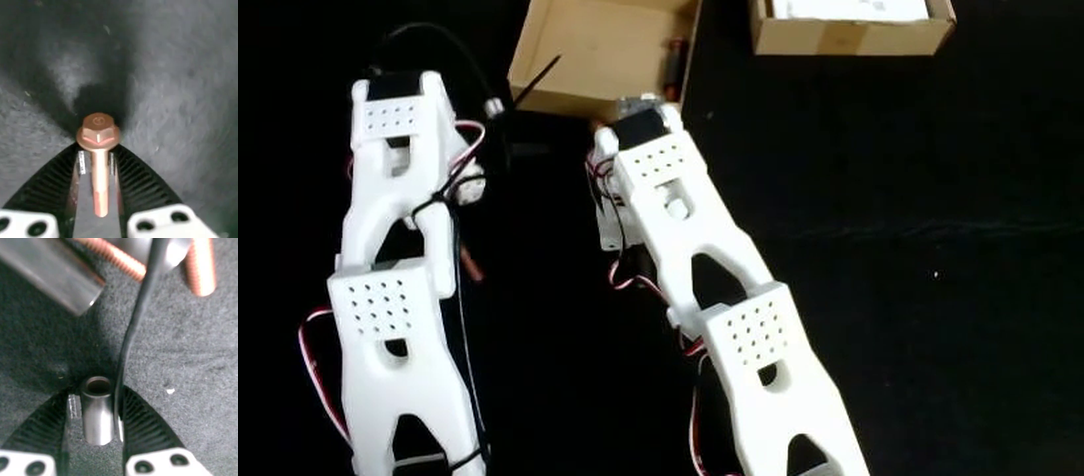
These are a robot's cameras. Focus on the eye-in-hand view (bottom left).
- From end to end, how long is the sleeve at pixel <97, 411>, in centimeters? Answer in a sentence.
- End to end, the sleeve at pixel <97, 411> spans about 4.2 cm.
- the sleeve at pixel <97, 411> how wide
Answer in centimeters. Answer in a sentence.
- The real-world width of the sleeve at pixel <97, 411> is close to 1.7 cm.
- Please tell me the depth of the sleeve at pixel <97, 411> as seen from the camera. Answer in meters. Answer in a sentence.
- Relative to the camera, the sleeve at pixel <97, 411> sits at a depth of 0.118 m.
